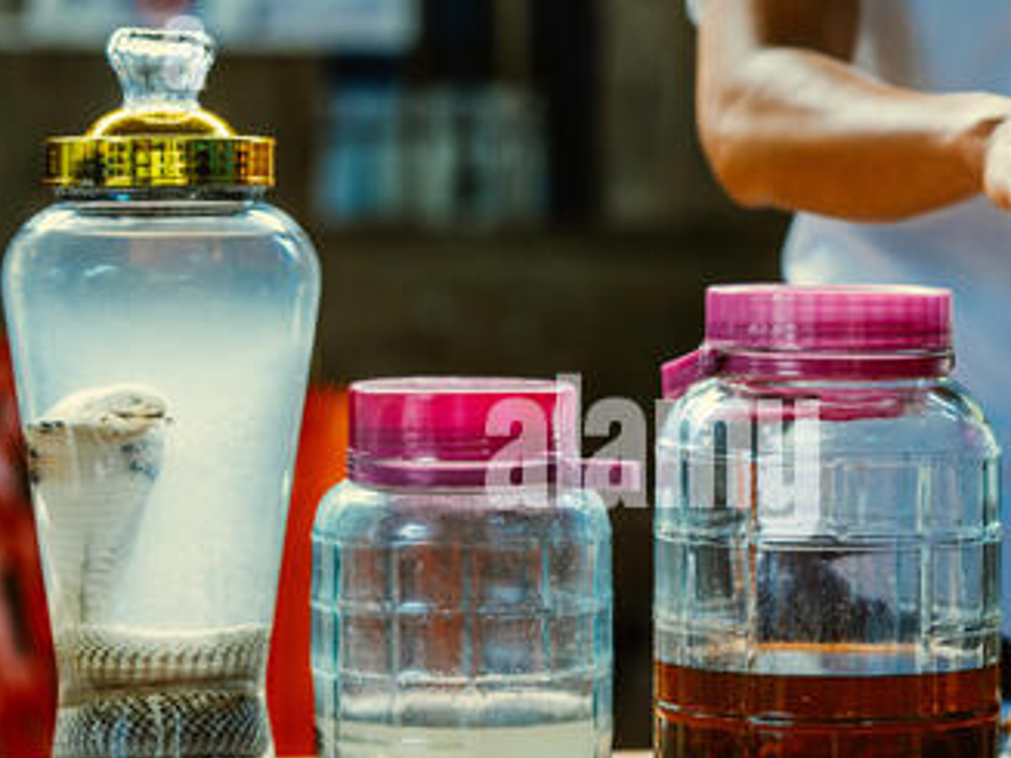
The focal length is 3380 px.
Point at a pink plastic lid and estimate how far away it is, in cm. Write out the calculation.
Location: (820, 332)
Edges: (663, 366), (950, 323)
Apparent size = √((950 - 663)² + (366 - 323)²) = 290 px
Actual size ≈ 14.1 cm
Depth = focal length · actual size / apparent size = 3380 · 14.1 / 290 = 164.3 cm
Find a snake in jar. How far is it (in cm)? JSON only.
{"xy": [125, 666], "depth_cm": 167.0}
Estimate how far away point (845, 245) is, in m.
2.179
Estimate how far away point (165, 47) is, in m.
1.687
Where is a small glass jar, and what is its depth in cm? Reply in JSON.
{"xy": [823, 583], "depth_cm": 163.4}
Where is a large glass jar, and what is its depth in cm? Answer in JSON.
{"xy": [159, 471], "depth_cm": 166.5}
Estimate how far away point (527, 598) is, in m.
1.672
